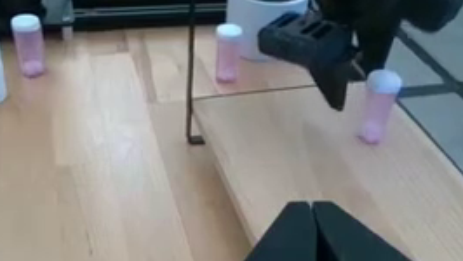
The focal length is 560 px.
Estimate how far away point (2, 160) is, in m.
0.497
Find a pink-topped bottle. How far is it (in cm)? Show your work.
Position in the image: (378, 105)
Edge pixels: (364, 140), (389, 69)
Size in the image = √((389 - 364)² + (140 - 69)²) = 75 px
Physical size ≈ 6.7 cm
Distance from the camera = focal length · physical size / size in the image = 560 · 6.7 / 75 = 50.0 cm
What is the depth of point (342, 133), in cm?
50.7
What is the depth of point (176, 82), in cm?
63.2
